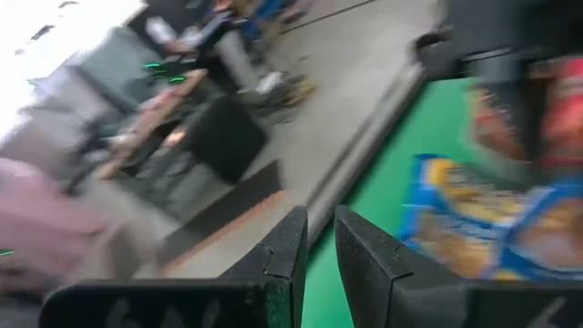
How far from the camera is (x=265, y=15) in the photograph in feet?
15.207

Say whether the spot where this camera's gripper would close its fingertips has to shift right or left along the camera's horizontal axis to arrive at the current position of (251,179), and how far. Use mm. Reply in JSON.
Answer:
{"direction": "left", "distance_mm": 378}

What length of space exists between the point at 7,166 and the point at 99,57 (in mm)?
1516

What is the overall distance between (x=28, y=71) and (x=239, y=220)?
2.875 metres

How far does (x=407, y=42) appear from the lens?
2.422 metres

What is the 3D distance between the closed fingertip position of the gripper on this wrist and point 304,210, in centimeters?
1.1

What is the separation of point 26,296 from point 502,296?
151.24 inches

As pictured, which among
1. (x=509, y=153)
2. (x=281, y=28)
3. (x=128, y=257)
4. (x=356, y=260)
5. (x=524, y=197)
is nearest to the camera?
(x=356, y=260)

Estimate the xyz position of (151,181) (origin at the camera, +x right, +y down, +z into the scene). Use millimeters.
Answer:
(-1420, 149, 2928)

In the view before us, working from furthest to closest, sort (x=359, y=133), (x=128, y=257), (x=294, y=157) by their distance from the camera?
(x=128, y=257)
(x=294, y=157)
(x=359, y=133)

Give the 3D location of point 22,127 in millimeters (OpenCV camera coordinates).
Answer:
(-2961, -433, 3180)

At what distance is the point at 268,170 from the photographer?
2.496m

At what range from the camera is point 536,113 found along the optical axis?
0.594 ft

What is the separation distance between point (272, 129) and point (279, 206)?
3.543 ft

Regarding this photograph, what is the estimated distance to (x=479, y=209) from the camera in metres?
0.251

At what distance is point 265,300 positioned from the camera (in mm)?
36

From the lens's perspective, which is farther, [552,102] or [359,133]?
[359,133]

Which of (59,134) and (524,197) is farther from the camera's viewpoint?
(59,134)

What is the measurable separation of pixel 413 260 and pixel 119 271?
11.928 feet

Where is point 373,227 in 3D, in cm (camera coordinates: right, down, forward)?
(2.3, 1.7, 8.5)

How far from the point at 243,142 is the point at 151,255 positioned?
141.4cm

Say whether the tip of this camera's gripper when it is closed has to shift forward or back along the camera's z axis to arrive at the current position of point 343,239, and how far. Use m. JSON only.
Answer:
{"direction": "back", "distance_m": 0.020}

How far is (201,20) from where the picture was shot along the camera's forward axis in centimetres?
285.2

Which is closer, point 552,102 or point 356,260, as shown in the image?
point 356,260

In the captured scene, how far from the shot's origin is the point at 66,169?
11.399ft

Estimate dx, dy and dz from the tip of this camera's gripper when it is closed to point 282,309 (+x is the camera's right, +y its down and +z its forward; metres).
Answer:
(-0.012, 0.004, -0.063)

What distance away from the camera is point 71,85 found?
323.2 centimetres
